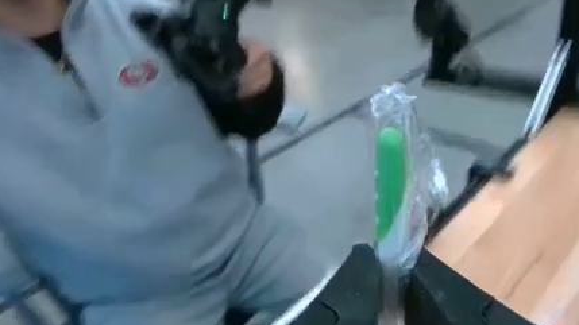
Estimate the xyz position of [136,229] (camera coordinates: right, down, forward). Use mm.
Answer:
(-243, 110, 730)

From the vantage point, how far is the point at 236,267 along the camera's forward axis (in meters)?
0.88

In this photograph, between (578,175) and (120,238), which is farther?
(120,238)

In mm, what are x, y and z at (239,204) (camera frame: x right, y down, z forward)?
(-95, 83, 865)

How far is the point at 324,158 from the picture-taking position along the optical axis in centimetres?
244.6

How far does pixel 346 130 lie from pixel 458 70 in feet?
6.03

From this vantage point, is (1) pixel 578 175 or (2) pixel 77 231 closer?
(1) pixel 578 175

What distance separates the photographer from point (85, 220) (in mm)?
686

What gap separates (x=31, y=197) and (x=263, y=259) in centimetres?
41.7

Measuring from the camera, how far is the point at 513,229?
48.9 centimetres

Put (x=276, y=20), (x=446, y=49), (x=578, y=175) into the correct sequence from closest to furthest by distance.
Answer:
1. (x=578, y=175)
2. (x=446, y=49)
3. (x=276, y=20)

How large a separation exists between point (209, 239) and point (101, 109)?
0.29m

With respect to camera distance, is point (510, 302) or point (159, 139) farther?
point (159, 139)

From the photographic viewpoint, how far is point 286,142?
8.906 feet

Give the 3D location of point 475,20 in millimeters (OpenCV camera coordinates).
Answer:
(1620, -1234, 3671)

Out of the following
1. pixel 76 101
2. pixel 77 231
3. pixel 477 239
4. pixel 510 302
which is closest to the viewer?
pixel 510 302

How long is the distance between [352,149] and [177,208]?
1.82 m

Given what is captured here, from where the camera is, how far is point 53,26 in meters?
0.62

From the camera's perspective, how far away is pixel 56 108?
0.63 m

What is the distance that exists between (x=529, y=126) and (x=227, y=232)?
1.877 ft

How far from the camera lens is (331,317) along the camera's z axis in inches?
2.59

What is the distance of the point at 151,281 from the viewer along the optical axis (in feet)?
2.58

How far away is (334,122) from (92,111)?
7.360ft
